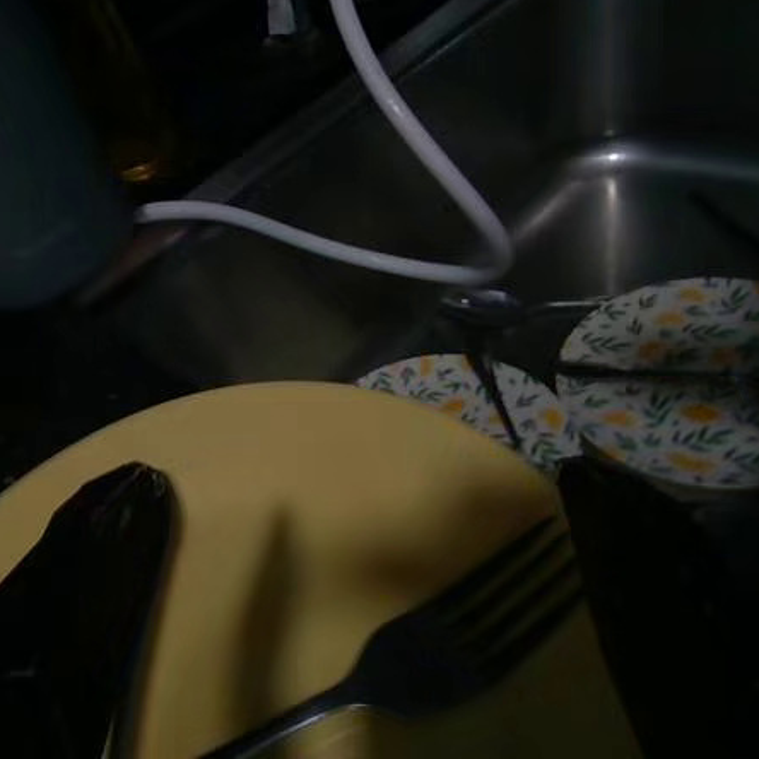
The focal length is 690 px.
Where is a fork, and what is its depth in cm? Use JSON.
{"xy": [431, 657], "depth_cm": 13.2}
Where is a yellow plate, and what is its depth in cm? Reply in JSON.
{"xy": [260, 609], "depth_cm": 15.3}
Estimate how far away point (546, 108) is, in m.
0.557
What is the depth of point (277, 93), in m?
0.460
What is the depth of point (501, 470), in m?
0.150
